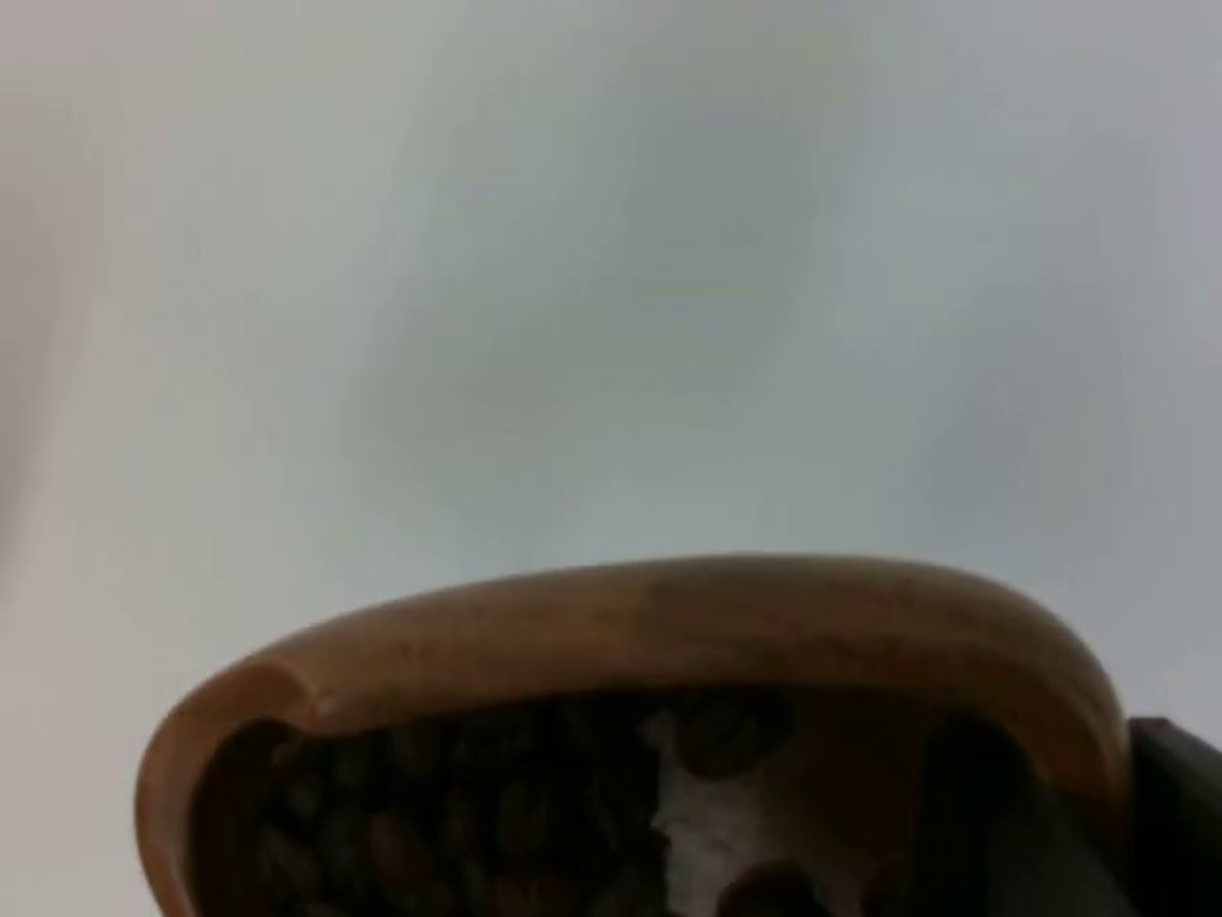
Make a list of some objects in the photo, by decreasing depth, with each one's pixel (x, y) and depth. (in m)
dark coffee bean: [600, 812]; 0.125 m
dark coffee bean: [531, 818]; 0.123 m
dark coffee bean: [464, 828]; 0.122 m
dark coffee bean: [340, 839]; 0.121 m
dark coffee bean: [400, 860]; 0.121 m
dark coffee bean: [304, 793]; 0.121 m
dark coffee bean: [419, 747]; 0.121 m
dark coffee bean: [287, 868]; 0.121 m
dark coffee bean: [352, 757]; 0.120 m
dark coffee bean: [720, 732]; 0.119 m

